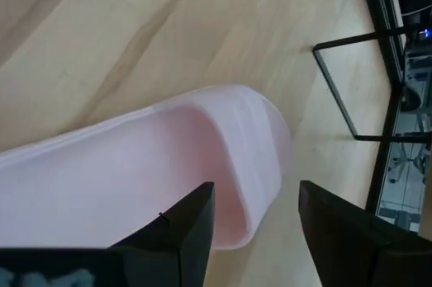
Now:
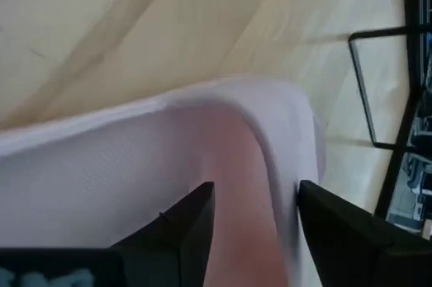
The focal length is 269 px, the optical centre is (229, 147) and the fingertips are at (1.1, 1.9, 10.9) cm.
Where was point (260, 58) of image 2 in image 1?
[232, 71]
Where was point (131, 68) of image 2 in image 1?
[140, 87]
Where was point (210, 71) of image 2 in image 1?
[194, 83]
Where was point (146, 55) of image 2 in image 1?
[149, 77]
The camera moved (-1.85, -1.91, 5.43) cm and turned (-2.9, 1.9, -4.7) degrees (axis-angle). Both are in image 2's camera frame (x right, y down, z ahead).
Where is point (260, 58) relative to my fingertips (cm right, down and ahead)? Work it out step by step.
In image 1: (232, 71)
Lens distortion: small
Without the rotation = (232, 71) rotated by (2.9, -1.9, 4.7) degrees = (230, 56)
Parallax in x = 230 - 260 = -30 px
Pixels from centre = 230 - 229 = 1 px
Depth = (focal length * move right - pixels from centre * move ahead) / parallax = (269 * (-1.85) - 1 * 5.43) / (-30) = (-497.65 - 5.43) / (-30) = -503.08 / (-30) = 16.8 cm
Right of the camera = (x - centre x) * depth / focal length = (260 - 229) * 16.8 / 269 = 1.9 cm
Down from the camera = (y - centre y) * depth / focal length = (58 - 147) * 16.8 / 269 = -5.6 cm
Offset = (right, down, depth) - fingertips = (1.9, -5.6, 16.8) - (1.1, 1.9, 10.9) = (0.8, -7.5, 5.9) cm
Is that point where the fingertips would close? no
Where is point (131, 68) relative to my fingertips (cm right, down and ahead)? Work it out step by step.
In image 1: (140, 87)
Lens distortion: small
Without the rotation = (140, 87) rotated by (2.9, -1.9, 4.7) degrees = (135, 64)
Parallax in x = 135 - 131 = 4 px, too small to triangulate
Depth by eye ≈ 10.4 cm
Right of the camera = (x - centre x) * depth / focal length = (131 - 229) * 10.4 / 269 = -3.8 cm
Down from the camera = (y - centre y) * depth / focal length = (68 - 147) * 10.4 / 269 = -3.1 cm
Offset = (right, down, depth) - fingertips = (-3.8, -3.1, 10.4) - (1.1, 1.9, 10.9) = (-4.9, -5.0, -0.5) cm
Is that point where the fingertips would close? no
